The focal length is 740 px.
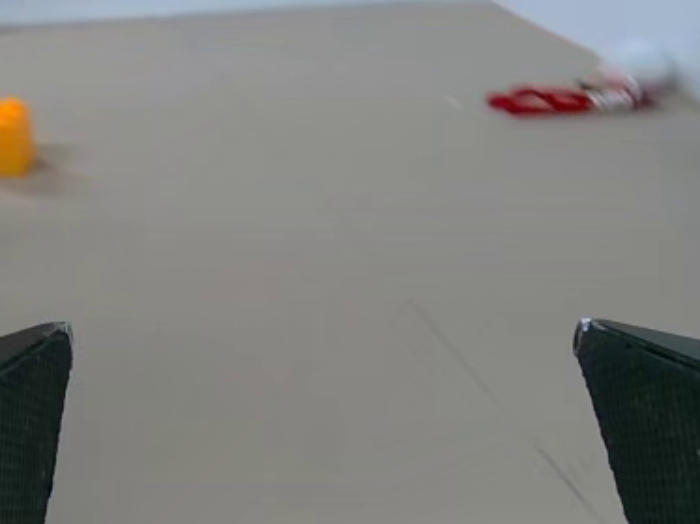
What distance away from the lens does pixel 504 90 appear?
632 millimetres

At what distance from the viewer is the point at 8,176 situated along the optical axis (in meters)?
0.44

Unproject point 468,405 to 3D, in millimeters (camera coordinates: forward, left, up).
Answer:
(313, -48, -59)

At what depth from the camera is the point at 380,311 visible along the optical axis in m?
0.36

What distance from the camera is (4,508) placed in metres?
0.07

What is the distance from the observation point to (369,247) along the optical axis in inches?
16.06

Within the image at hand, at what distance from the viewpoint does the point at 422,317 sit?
36.1cm

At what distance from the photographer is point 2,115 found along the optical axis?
16.49 inches

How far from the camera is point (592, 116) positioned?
1.980ft

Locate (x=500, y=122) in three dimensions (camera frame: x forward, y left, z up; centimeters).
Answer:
(57.8, -11.2, 10.5)

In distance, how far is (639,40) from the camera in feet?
2.21

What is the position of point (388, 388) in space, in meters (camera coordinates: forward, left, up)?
(0.317, -0.016, -0.054)

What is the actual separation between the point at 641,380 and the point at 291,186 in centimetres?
38.0
